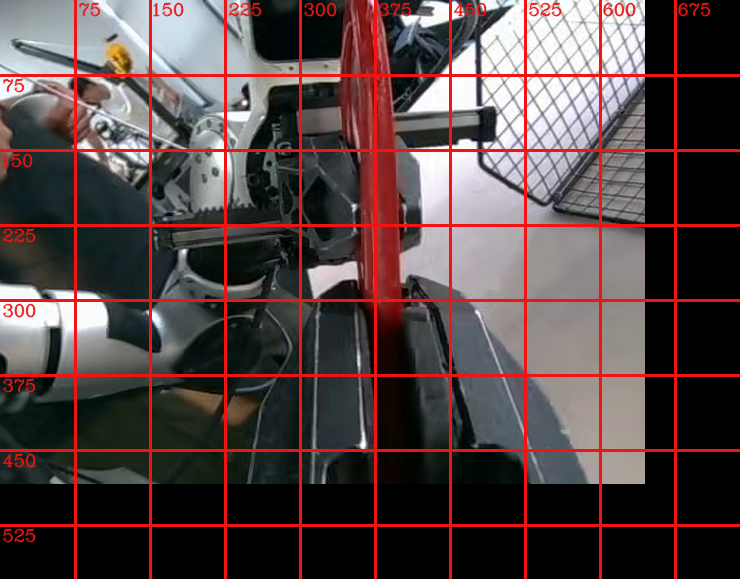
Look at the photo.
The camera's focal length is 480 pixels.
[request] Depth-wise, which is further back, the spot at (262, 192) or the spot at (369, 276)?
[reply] The spot at (262, 192)
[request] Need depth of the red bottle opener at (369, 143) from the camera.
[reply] 0.077 m
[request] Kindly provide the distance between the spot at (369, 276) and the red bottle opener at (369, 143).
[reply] 0.021 m
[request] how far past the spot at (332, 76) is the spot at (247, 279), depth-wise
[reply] 0.138 m
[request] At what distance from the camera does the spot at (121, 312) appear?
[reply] 0.301 m
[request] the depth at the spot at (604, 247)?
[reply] 0.281 m
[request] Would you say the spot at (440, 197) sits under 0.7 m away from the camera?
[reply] Yes
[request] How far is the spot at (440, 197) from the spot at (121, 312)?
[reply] 0.289 m
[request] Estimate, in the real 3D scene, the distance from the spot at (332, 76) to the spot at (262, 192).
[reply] 0.046 m
